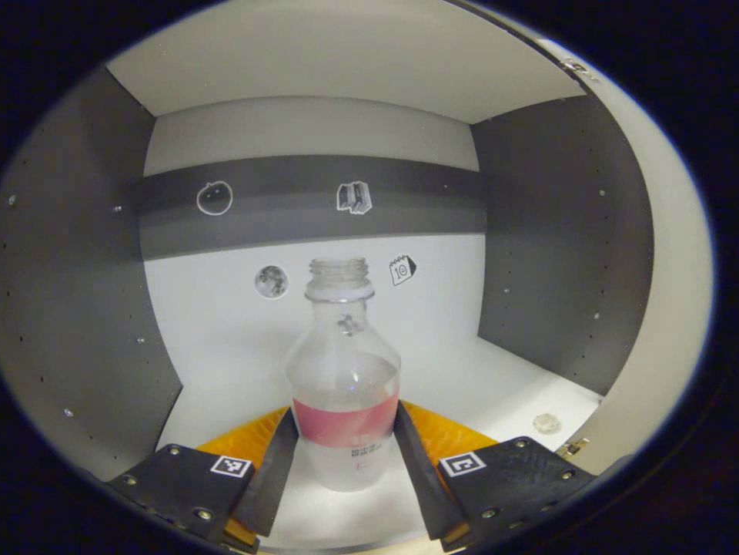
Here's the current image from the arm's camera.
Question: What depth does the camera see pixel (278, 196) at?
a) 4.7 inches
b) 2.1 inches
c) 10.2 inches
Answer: c

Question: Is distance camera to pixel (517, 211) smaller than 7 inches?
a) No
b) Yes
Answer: a

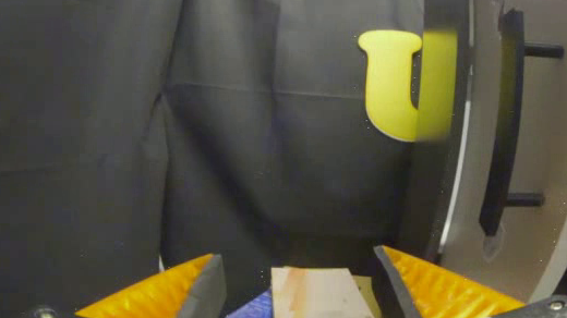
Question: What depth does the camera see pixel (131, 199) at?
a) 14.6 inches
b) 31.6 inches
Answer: b

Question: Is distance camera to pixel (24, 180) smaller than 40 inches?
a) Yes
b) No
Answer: a

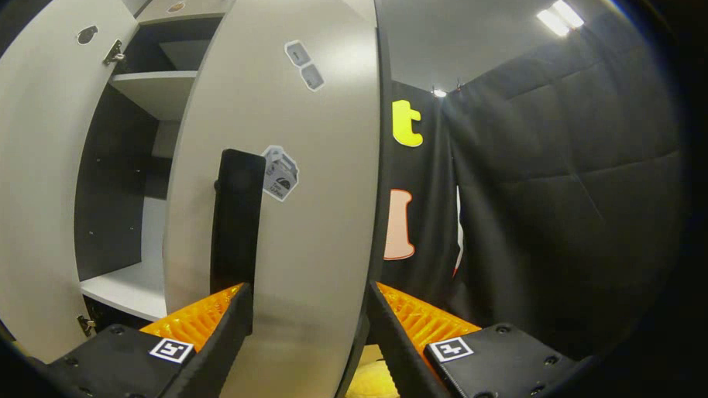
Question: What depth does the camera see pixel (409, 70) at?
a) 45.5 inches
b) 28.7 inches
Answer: a

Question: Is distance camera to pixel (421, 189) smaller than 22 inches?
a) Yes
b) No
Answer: b

